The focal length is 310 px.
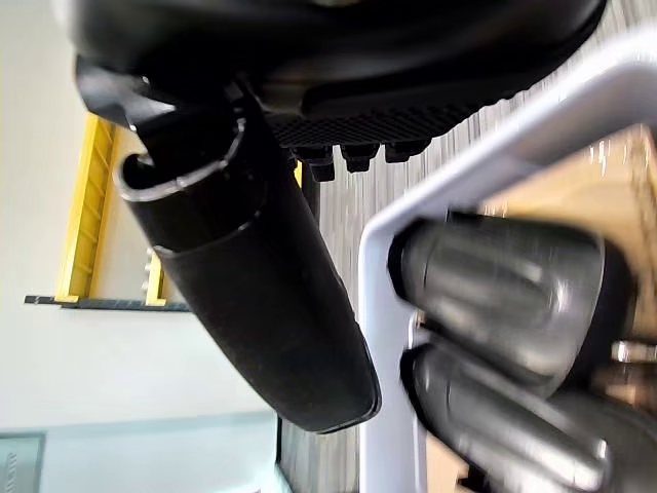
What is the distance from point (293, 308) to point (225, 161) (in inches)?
1.23

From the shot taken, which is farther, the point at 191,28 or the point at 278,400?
the point at 278,400

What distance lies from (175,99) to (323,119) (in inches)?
1.08

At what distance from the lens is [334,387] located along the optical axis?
0.079 meters

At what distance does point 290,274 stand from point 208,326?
2.1 cm

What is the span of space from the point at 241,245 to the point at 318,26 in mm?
35

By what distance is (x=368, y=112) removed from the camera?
59 mm

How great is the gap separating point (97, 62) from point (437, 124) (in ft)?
0.202

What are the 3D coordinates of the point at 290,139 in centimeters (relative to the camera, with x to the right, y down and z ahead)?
(-0.9, -2.8, 7.3)

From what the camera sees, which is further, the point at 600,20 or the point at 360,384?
the point at 360,384

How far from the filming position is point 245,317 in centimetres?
6.4

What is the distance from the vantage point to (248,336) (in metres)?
0.066

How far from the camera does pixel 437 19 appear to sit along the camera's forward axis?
42 mm

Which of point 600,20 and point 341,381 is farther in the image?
point 341,381

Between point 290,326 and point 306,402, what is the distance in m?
0.027

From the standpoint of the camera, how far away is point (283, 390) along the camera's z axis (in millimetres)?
77

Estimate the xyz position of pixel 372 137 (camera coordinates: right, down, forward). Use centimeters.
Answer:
(1.1, -2.8, 7.2)

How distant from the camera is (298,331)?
0.067 metres

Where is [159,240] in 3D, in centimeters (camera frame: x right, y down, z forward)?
(-2.9, -0.3, 5.4)

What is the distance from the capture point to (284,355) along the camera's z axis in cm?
7.0

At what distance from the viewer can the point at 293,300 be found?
6.3cm
